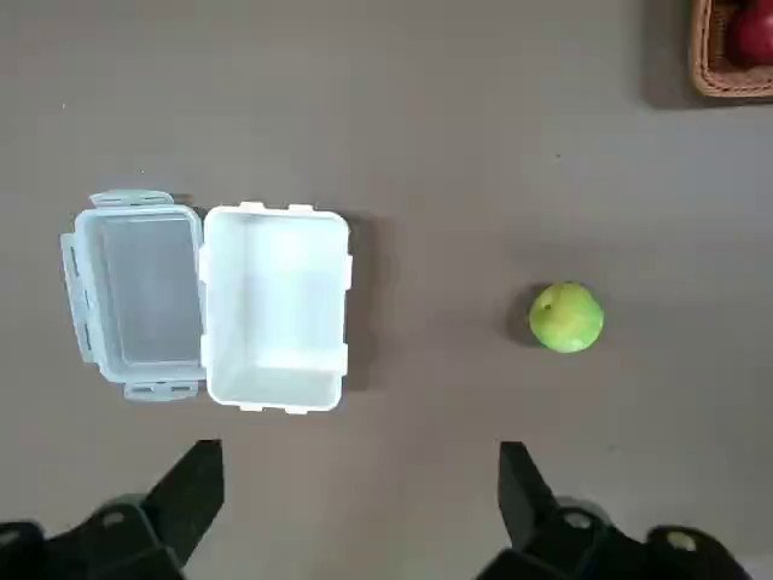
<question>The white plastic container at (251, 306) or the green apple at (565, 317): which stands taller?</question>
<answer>The white plastic container.</answer>
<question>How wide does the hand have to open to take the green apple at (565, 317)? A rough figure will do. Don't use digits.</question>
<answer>Three inches.</answer>
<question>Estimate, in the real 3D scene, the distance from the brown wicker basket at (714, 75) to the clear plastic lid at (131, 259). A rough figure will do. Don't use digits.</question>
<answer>Twenty-nine inches.</answer>
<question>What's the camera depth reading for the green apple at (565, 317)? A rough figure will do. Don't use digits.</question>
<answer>Twenty-two inches.</answer>
